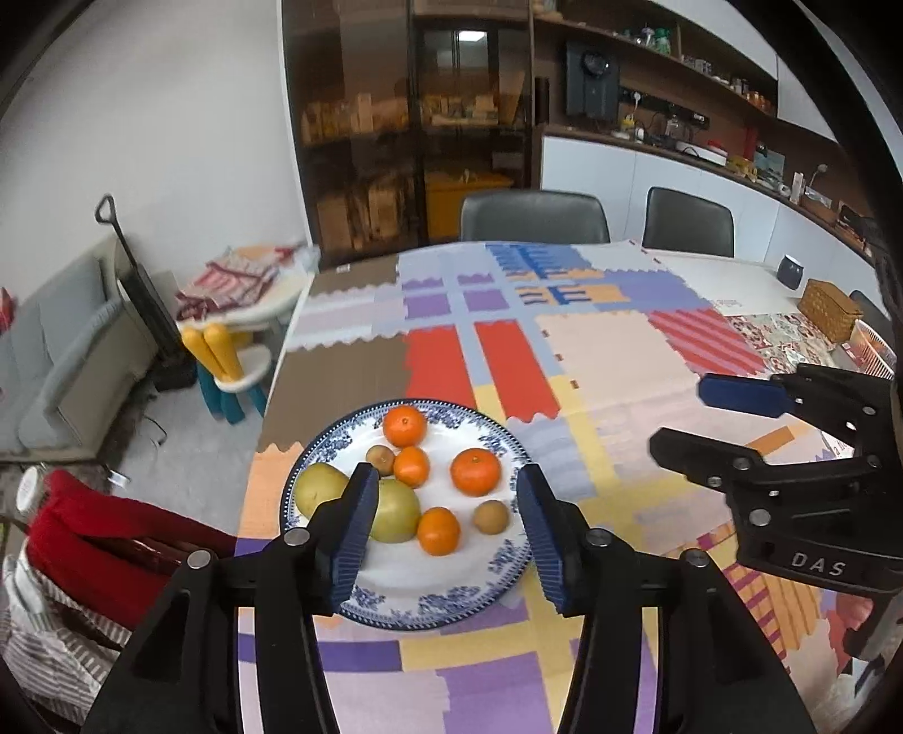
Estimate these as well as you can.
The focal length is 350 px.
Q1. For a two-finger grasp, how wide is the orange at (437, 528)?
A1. 0.031 m

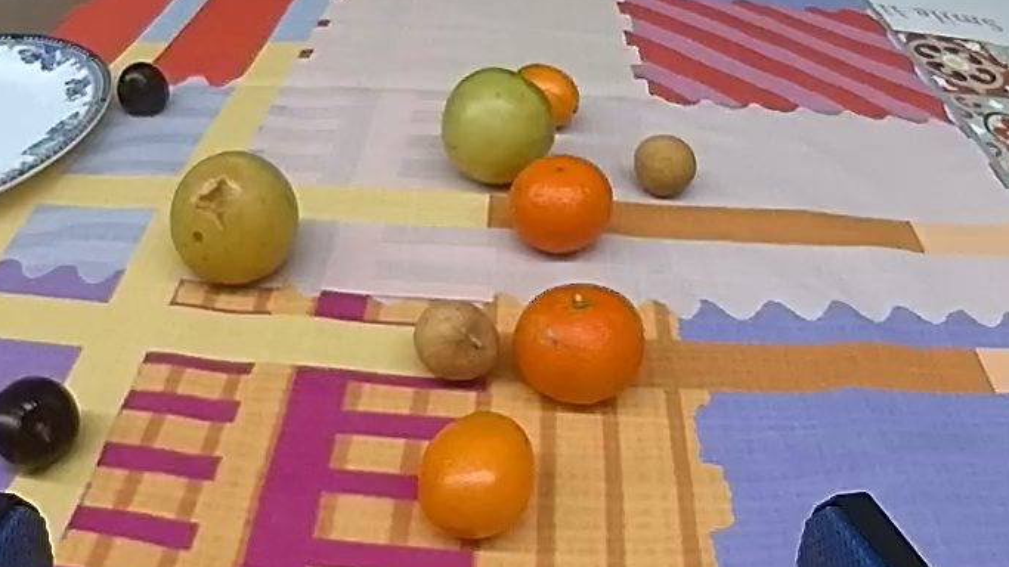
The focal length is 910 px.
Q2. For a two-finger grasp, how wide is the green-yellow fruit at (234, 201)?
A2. 0.046 m

